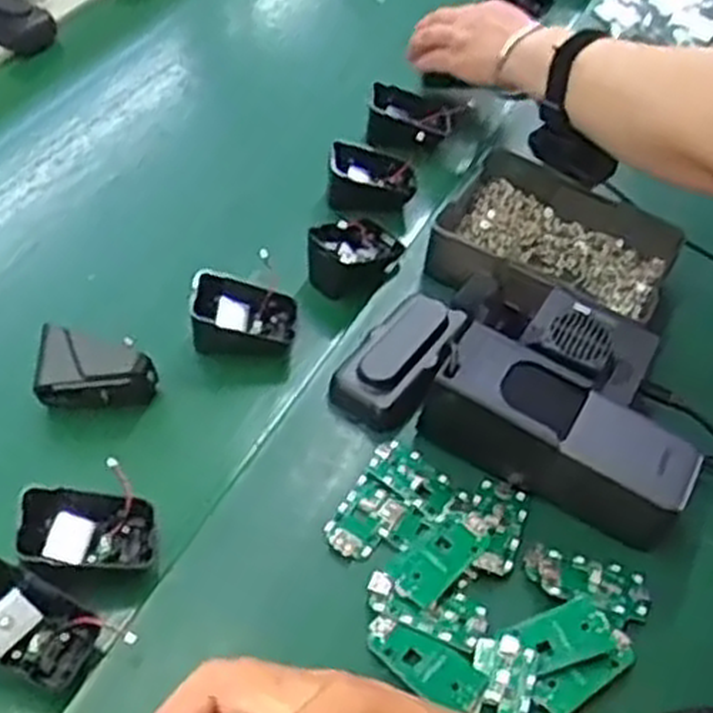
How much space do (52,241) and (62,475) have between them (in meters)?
0.17

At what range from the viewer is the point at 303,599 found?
1.623ft

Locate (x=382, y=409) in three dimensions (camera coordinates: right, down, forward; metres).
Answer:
(0.016, 0.032, 0.566)

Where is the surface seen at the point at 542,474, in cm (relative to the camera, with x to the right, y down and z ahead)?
(10.9, 6.9, 54.1)

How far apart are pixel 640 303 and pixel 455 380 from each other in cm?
18.9

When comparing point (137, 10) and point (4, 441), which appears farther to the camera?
point (137, 10)

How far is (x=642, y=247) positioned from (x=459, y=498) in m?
0.28

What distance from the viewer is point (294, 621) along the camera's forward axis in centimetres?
48.5

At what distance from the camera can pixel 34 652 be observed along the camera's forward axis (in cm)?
46.1

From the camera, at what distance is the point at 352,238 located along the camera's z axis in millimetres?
669

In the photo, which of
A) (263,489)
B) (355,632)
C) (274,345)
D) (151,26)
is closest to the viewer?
(355,632)

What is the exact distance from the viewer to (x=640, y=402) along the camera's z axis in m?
0.59

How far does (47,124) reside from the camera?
2.512ft

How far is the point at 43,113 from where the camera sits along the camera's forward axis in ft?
2.56

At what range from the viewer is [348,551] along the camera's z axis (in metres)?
0.52

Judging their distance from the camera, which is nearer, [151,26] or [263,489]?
[263,489]

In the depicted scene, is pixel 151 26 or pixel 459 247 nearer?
pixel 459 247

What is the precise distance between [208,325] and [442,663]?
24.8 centimetres

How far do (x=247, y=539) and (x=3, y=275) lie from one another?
271 mm

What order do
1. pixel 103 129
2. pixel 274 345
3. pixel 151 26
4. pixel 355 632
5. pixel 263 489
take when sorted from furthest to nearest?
pixel 151 26 → pixel 103 129 → pixel 274 345 → pixel 263 489 → pixel 355 632

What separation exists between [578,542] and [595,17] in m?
0.62

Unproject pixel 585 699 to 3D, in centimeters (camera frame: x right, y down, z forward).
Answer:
(11.7, 17.5, 47.2)

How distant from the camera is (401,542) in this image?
1.708ft
